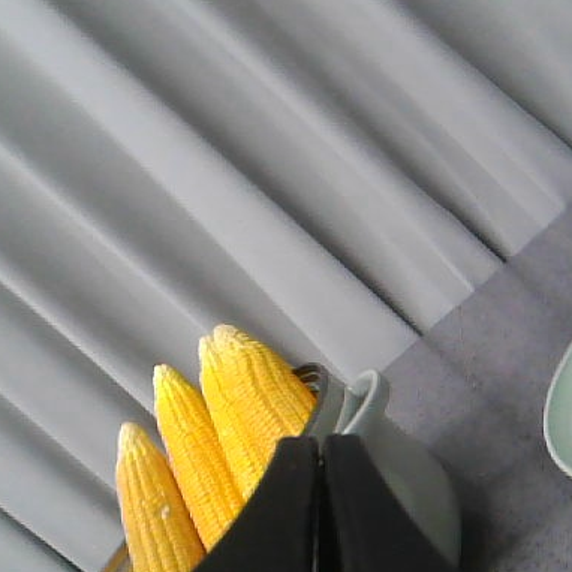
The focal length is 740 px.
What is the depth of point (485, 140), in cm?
75.3
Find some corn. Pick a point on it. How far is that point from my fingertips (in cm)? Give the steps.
Where the fingertips would meet: pixel (318, 490), depth ~ 12.0 cm
Corn: pixel (165, 548), depth ~ 50.6 cm
Ahead = object depth - fingertip depth = 50.6 - 12.0 = 38.6 cm
Right of the fingertips ~ -10.4 cm
Down from the fingertips ~ 13.6 cm
Distance = sqrt(ahead**2 + right**2 + down**2) = sqrt(38.6**2 + (-10.4)**2 + 13.6**2) = 42.2 cm
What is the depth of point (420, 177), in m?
0.780
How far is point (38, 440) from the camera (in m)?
0.982
